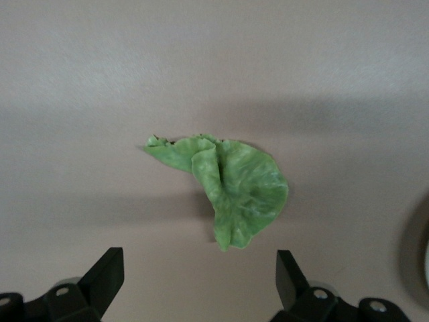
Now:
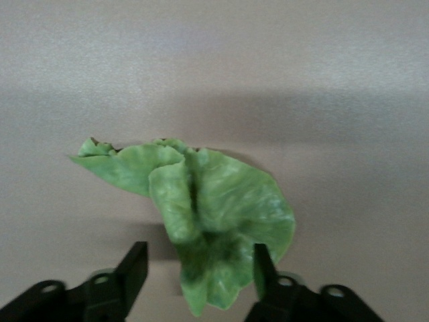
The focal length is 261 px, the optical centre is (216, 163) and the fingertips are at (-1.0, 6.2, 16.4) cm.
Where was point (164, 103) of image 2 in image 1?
[200, 110]
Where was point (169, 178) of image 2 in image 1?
[206, 158]
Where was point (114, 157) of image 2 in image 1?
[170, 147]
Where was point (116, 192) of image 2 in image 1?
[170, 170]
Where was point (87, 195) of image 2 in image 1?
[150, 172]
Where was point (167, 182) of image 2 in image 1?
[205, 160]
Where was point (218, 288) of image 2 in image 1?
[237, 233]
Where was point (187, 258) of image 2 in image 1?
[218, 211]
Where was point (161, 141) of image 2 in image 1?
[199, 135]
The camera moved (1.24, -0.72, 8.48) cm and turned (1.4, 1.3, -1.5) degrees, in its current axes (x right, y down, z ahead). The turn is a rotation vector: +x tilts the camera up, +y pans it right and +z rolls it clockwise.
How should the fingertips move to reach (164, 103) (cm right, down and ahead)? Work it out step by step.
Same point in image 1: (200, 110)
Lens distortion: small
Corrected for the turn = (200, 110) rotated by (-1.4, -1.3, 1.5) degrees = (195, 116)
Shift in x = 195 - 164 = 31 px
Pixels from centre = 195 - 216 = -21 px
Depth = (focal length * move right - pixels from centre * move ahead) / shift = (261 * 1.24 - (-21) * 8.48) / 31 = (323.64 - (-178.08)) / 31 = 501.72 / 31 = 16.2 cm
Right of the camera = (x - centre x) * depth / focal length = (164 - 216) * 16.2 / 261 = -3.2 cm
Down from the camera = (y - centre y) * depth / focal length = (103 - 163) * 16.2 / 261 = -3.7 cm
Offset = (right, down, depth) - fingertips = (-3.2, -3.7, 16.2) - (-1.0, 6.2, 16.4) = (-2.2, -9.9, -0.2) cm
Between the fingers? no
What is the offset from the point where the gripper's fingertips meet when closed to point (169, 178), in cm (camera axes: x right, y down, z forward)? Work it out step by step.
Same point in image 1: (206, 158)
Lens distortion: small
Corrected for the turn = (206, 158) rotated by (-1.4, -1.3, 1.5) degrees = (200, 164)
Shift in x = 200 - 169 = 31 px
Pixels from centre = 200 - 216 = -16 px
Depth = (focal length * move right - pixels from centre * move ahead) / shift = (261 * 1.24 - (-16) * 8.48) / 31 = (323.64 - (-135.68)) / 31 = 459.32 / 31 = 14.8 cm
Right of the camera = (x - centre x) * depth / focal length = (169 - 216) * 14.8 / 261 = -2.7 cm
Down from the camera = (y - centre y) * depth / focal length = (178 - 163) * 14.8 / 261 = 0.9 cm
Offset = (right, down, depth) - fingertips = (-2.7, 0.9, 14.8) - (-1.0, 6.2, 16.4) = (-1.7, -5.3, -1.6) cm
Between the fingers? no
